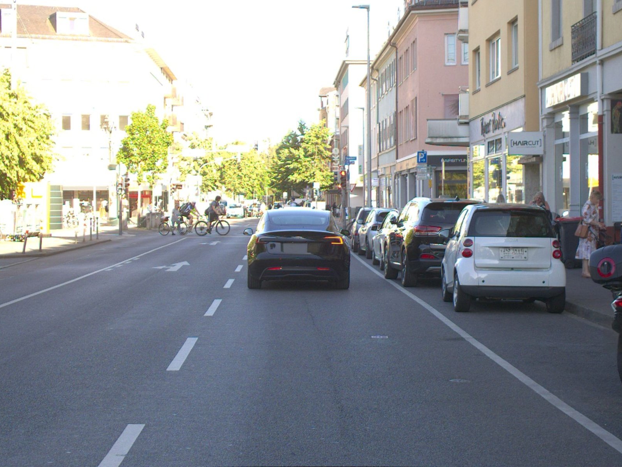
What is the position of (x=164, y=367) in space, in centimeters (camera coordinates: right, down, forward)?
(-137, 125, 1244)

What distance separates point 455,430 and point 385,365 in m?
3.62

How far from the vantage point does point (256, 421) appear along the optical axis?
9.33 metres

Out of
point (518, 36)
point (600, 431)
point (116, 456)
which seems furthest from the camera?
point (518, 36)

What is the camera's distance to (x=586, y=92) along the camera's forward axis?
98.0 feet

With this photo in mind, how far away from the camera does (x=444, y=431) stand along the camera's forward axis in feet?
29.8

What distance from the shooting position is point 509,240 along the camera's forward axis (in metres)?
18.8

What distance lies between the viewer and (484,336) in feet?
51.4

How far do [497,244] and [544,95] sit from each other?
19.2 meters

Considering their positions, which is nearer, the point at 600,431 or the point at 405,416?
the point at 600,431

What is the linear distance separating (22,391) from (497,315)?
926cm

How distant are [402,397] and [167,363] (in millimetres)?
3021

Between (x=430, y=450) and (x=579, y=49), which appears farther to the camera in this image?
(x=579, y=49)

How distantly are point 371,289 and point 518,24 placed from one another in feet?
60.6

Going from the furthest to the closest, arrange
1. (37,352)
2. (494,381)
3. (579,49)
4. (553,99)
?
1. (553,99)
2. (579,49)
3. (37,352)
4. (494,381)

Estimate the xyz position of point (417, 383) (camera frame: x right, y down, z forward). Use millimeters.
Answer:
(929, 1299, 11615)

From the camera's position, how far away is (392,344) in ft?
47.8

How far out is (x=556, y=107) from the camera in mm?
34630

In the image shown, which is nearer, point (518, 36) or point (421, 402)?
point (421, 402)

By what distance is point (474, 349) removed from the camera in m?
14.3

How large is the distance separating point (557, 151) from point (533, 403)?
24.6 metres

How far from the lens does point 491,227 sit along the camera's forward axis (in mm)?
18992

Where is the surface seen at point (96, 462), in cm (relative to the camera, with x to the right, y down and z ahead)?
(-128, 135, 793)
